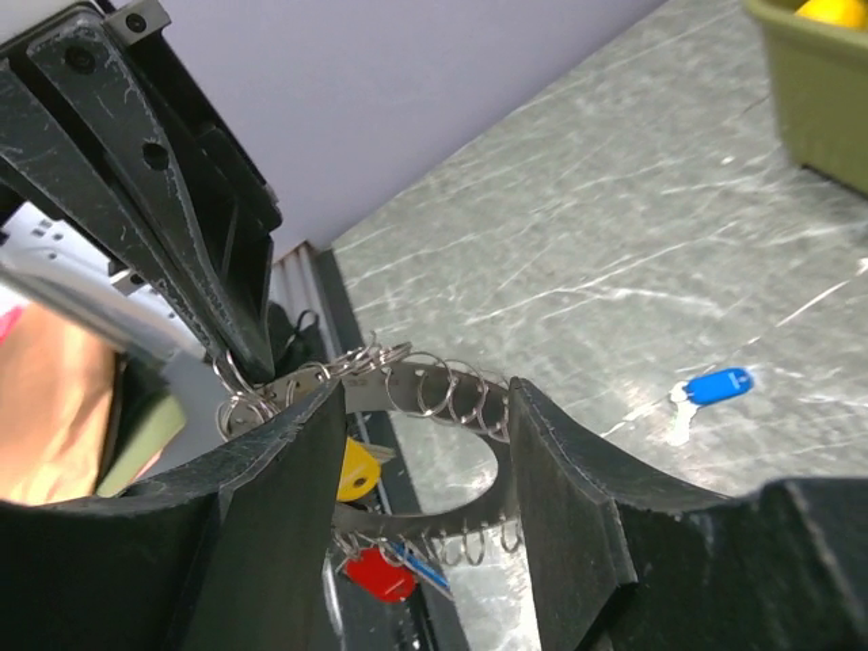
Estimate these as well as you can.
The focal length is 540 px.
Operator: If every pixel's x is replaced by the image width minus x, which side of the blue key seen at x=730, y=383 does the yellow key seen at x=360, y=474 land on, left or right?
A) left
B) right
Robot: B
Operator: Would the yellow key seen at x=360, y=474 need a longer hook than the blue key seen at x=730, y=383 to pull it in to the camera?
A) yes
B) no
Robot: B
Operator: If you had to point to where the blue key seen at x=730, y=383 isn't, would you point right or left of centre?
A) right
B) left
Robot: B
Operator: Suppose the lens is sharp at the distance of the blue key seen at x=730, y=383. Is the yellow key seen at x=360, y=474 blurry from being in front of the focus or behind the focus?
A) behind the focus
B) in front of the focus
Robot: B
